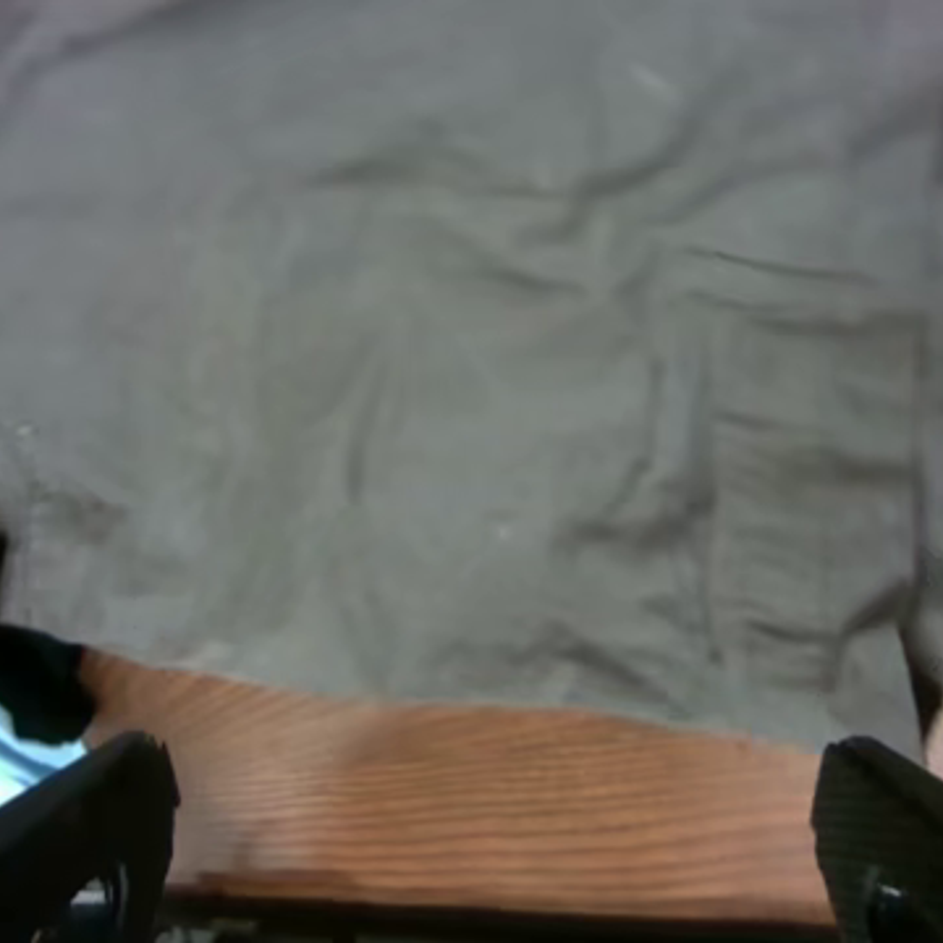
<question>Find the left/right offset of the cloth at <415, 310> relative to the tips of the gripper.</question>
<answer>Left by 26 millimeters</answer>
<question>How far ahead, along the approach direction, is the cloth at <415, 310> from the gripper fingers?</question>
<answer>Approx. 191 millimeters</answer>
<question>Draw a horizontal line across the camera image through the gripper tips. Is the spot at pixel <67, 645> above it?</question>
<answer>Yes</answer>
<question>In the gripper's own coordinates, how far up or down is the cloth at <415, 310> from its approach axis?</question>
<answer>Up by 5 millimeters</answer>
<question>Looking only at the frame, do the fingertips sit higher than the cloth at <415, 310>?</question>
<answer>No</answer>
